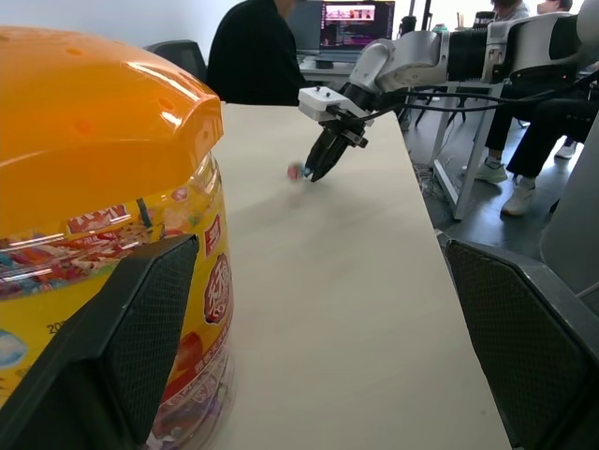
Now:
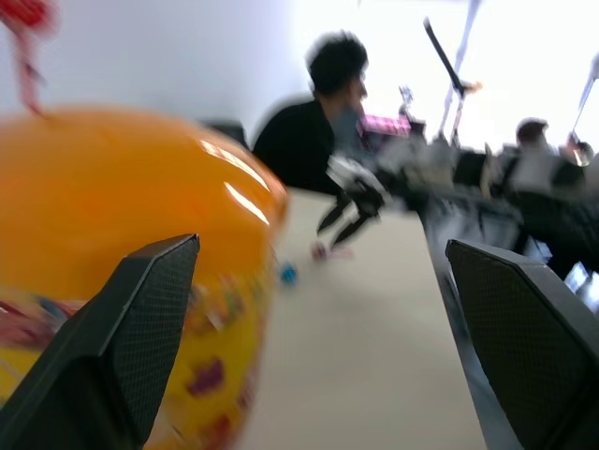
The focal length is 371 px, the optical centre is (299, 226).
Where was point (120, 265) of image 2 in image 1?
on the gripper
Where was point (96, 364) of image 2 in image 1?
on the gripper
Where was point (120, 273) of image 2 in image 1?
on the gripper
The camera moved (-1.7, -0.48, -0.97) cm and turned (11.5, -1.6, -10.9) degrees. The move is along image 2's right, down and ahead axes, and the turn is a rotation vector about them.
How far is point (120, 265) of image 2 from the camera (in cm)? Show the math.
Same point in image 1: it moves with the camera, so can't triangulate
Depth by eye ≈ 7.3 cm
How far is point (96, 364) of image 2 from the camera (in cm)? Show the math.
Same point in image 1: it moves with the camera, so can't triangulate
Depth by eye ≈ 5.6 cm
